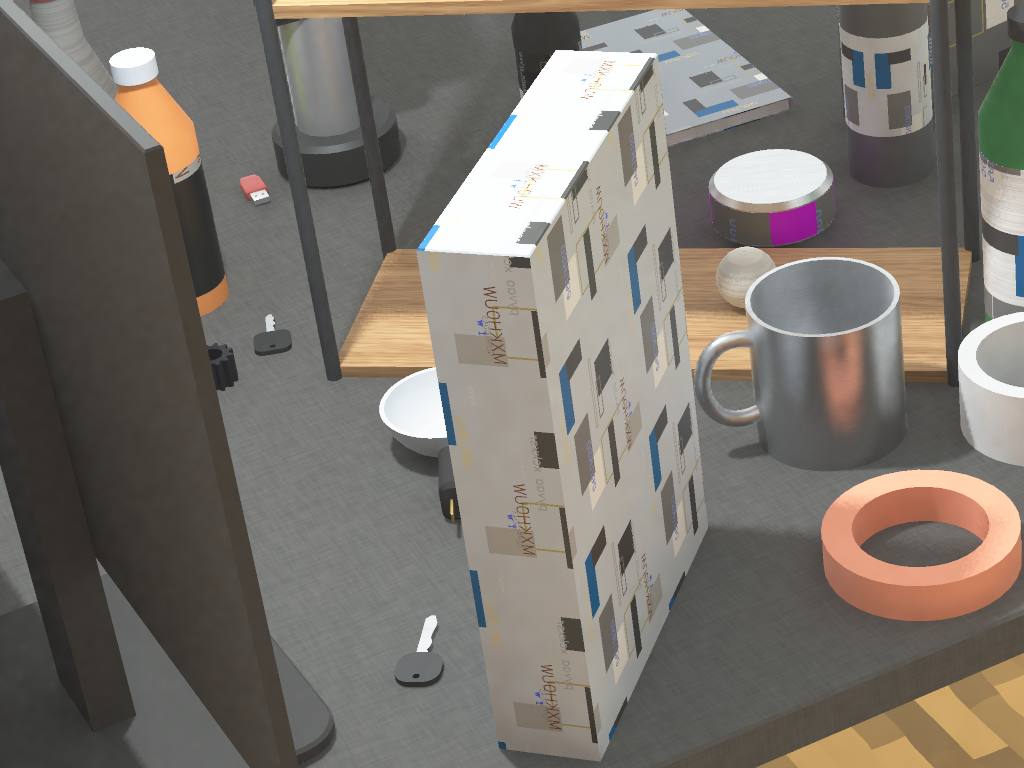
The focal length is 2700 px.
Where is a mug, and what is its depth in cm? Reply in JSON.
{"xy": [819, 376], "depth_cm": 156.7}
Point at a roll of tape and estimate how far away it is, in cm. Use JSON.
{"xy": [930, 583], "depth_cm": 146.0}
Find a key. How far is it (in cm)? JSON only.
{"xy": [421, 661], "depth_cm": 149.2}
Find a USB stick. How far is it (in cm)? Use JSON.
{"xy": [254, 189], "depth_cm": 198.2}
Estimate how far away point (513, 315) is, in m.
1.266
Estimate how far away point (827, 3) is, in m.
1.543
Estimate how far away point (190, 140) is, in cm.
179.8
